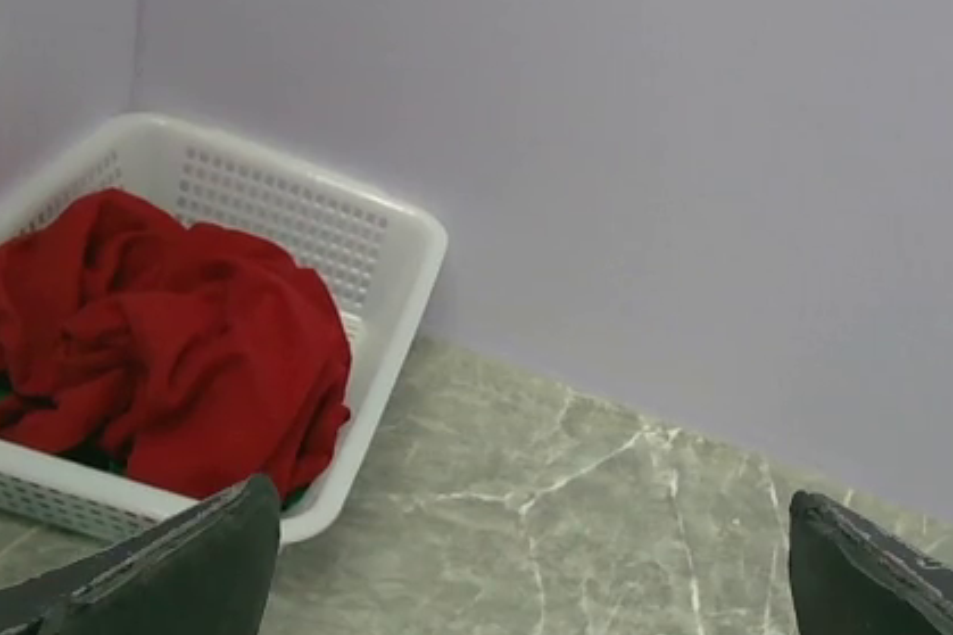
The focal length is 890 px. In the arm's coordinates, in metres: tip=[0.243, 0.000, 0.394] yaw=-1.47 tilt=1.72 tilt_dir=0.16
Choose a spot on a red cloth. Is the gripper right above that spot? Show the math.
Red cloth: pixel (176, 349)
Spot straight below the gripper: below the picture
Offset right in the picture ≈ -0.128 m
Offset up in the picture ≈ 0.286 m
Picture right, in the arm's axes = (cos(yaw), sin(yaw)) = (cos(-1.47), sin(-1.47)) = (0.101, -0.995)
Picture up, in the arm's axes = (-sin(yaw), cos(yaw)) = (0.995, 0.101)
Move = offset right * picture right + offset up * picture up = -0.128 * (0.101, -0.995) + 0.286 * (0.995, 0.101) = (0.272, 0.156) m
New position = tip + move = (0.243, 0.000) + (0.272, 0.156) = (0.515, 0.156) m
Length of the move = sqrt(0.272^2 + 0.156^2) = 0.314 m
Lined up (within 0.02 m)? 0.314 >= 0.02, so no
